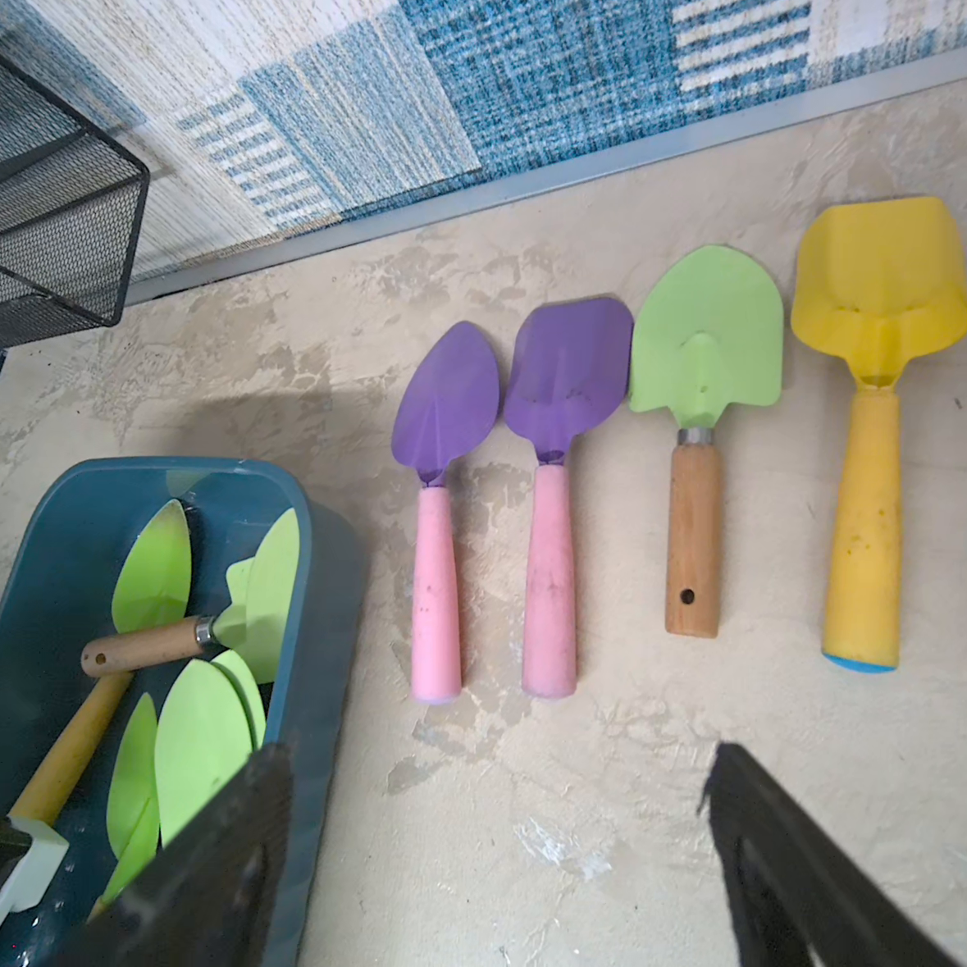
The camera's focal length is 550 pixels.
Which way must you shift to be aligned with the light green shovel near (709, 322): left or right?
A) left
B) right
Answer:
B
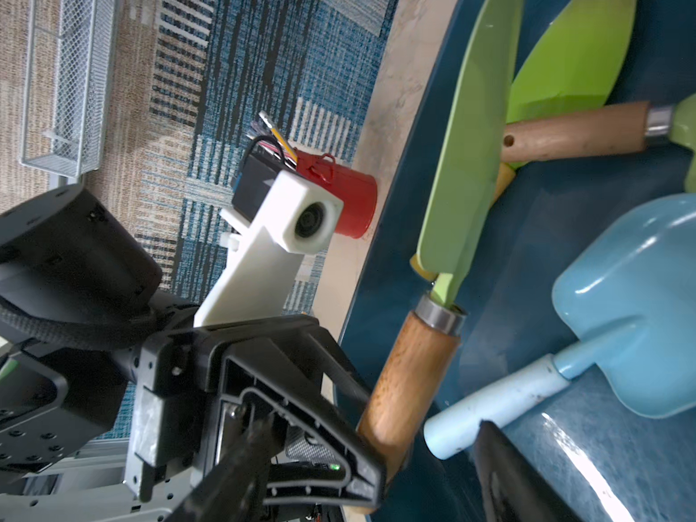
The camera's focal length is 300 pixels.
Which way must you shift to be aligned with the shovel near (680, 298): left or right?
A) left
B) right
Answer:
B
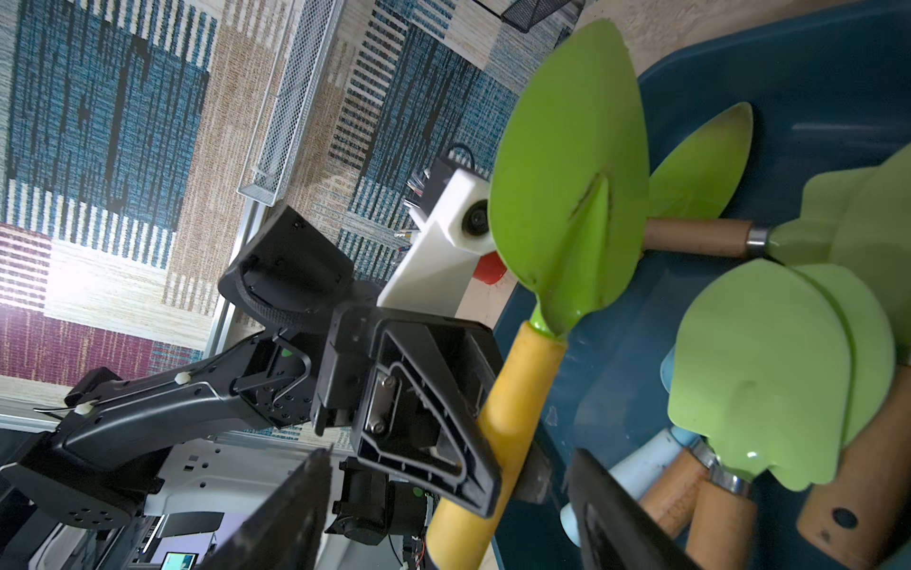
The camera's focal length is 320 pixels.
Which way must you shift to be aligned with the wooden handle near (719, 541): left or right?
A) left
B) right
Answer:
B
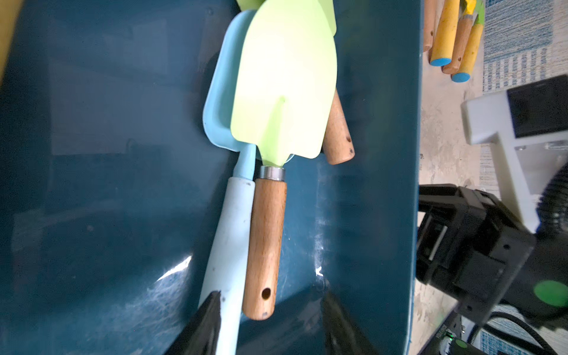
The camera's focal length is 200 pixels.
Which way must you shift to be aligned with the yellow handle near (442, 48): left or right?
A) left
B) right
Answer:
B
